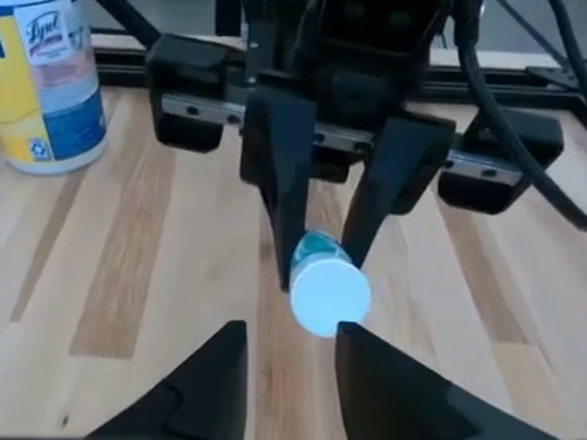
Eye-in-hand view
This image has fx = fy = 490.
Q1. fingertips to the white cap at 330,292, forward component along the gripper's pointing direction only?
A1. Still 3.2 cm.

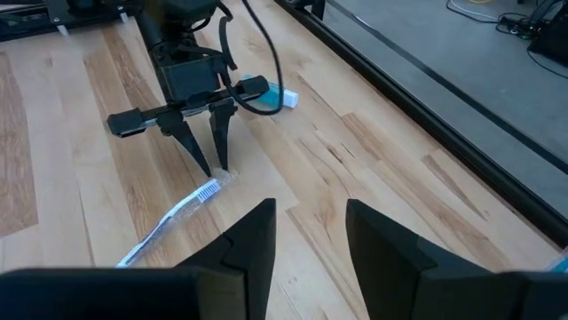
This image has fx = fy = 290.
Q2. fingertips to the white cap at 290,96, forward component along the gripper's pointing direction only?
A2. Still 33.5 cm.

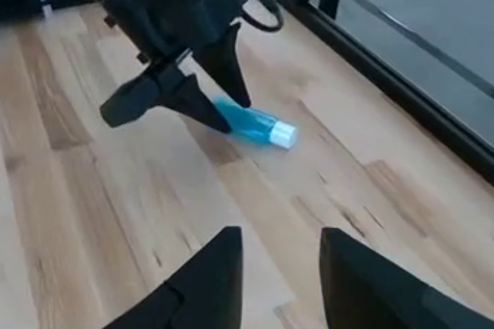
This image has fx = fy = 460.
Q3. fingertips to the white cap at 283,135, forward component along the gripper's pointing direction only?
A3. Still 33.0 cm.

